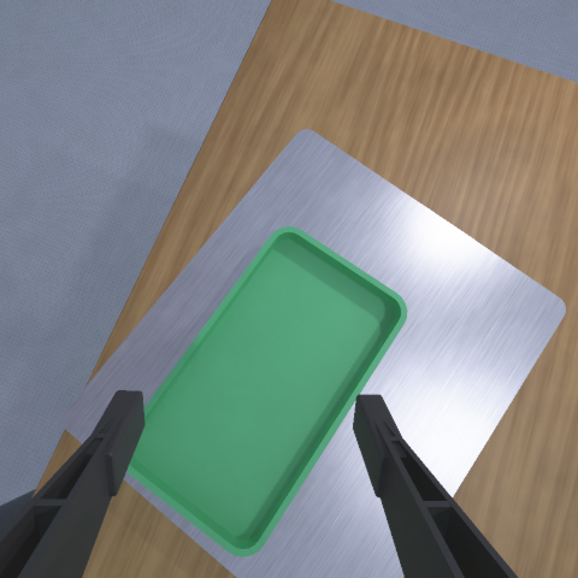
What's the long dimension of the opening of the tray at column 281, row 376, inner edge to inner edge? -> 25 centimeters.
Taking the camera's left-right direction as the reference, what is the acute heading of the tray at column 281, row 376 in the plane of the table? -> 56 deg.
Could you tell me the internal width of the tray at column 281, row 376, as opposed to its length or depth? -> 13 centimeters.
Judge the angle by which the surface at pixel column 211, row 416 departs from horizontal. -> 0 deg.
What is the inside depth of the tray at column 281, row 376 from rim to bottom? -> 2 centimeters.
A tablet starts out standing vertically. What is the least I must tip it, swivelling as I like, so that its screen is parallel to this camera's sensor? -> 78 deg.
